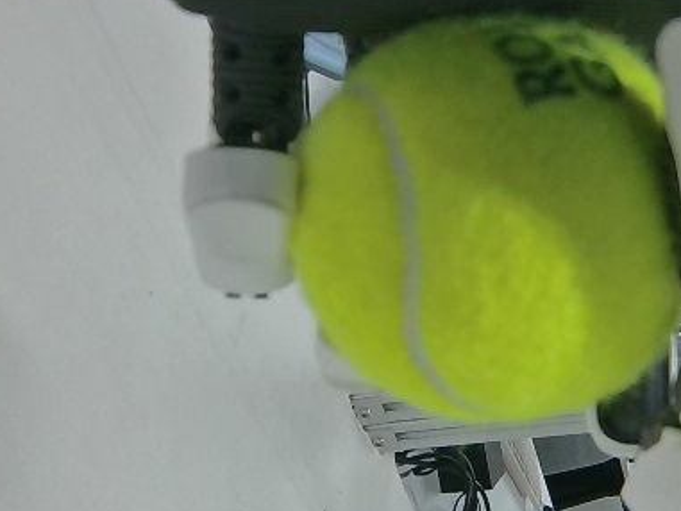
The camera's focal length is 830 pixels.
Operator: Depth estimate for the surface at (16, 465), please.
Robot: 37.3 cm
Operator: Let me know the depth of the surface at (61, 8).
Robot: 45.0 cm
Operator: When you look at this photo, can you tell me which of the two, the surface at (469, 224) or the surface at (306, 483), is positioned farther away from the camera that took it?
Robot: The surface at (306, 483)
Operator: Looking at this photo, what's the depth of the surface at (392, 77)?
Robot: 10.1 cm
Operator: What's the distance from my viewpoint to the surface at (605, 58)?
Robot: 9.7 cm
Operator: How far does the surface at (678, 320) lie from the point of view of this shot?
Robot: 10.1 cm
Operator: If you stretched a string from the surface at (469, 224) straight to the surface at (678, 320), how long would it be?
Robot: 2.9 cm
